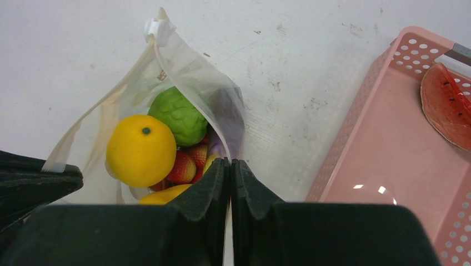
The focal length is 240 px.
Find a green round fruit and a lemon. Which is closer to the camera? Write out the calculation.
Green round fruit: pixel (172, 109), depth: about 24.8 cm
Lemon: pixel (141, 148), depth: about 20.7 cm
Comparison: 20.7 < 24.8
Closer: lemon
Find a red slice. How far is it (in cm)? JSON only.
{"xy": [445, 103], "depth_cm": 33.2}
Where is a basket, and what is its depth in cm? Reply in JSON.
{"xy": [393, 164], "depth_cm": 36.1}
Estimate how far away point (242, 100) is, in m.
0.38
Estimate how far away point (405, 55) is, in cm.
34.0
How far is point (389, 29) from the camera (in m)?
0.39
